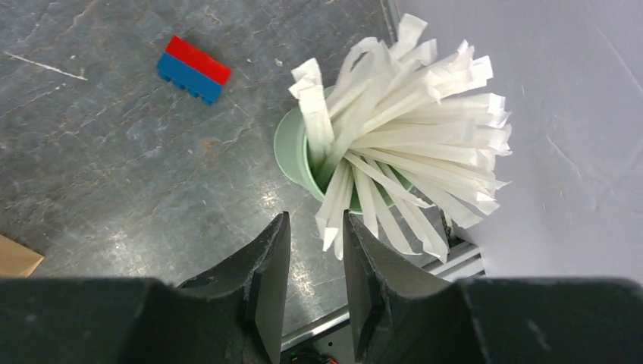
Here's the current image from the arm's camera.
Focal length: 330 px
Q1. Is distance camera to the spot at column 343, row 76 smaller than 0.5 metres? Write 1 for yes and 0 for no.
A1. 1

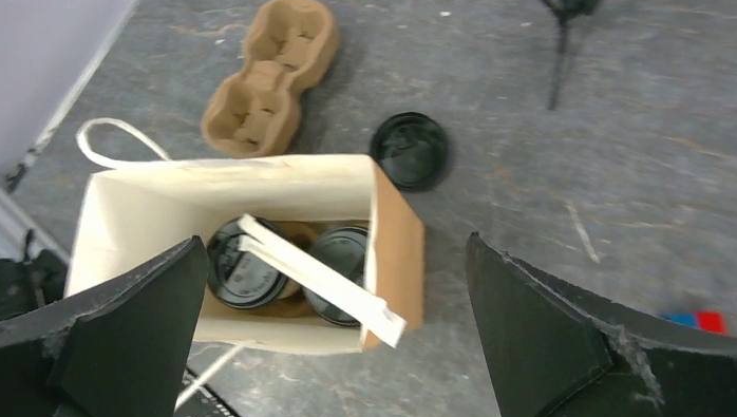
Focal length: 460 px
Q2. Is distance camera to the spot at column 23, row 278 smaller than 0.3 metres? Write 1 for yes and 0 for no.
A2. 0

